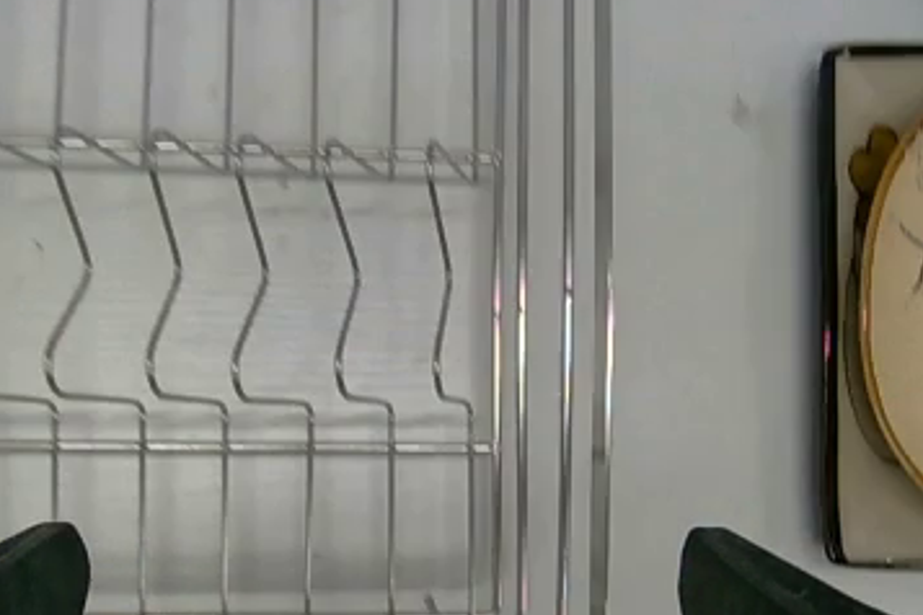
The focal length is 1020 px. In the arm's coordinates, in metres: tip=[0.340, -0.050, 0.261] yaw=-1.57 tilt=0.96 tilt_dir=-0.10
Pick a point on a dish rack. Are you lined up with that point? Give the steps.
Dish rack: pixel (585, 311)
Going straight down, the gripper lands at: (315, 517)
Error right in the picture ≈ 0.105 m
Error up in the picture ≈ 0.082 m
Picture right, in the arm's axes = (cos(yaw), sin(yaw)) = (cos(-1.57), sin(-1.57)) = (0.001, -1.000)
Picture up, in the arm's axes = (-sin(yaw), cos(yaw)) = (1.000, 0.001)
Move = error right · picture right + error up · picture up = 0.105 · (0.001, -1.000) + 0.082 · (1.000, 0.001) = (0.082, -0.105) m
Target = tip + move = (0.340, -0.050) + (0.082, -0.105) = (0.422, -0.155) m
Length of the move = √(0.082² + (-0.105)²) = 0.133 m
Lined up (within 0.02 m)? 0.133 ≥ 0.02, so no
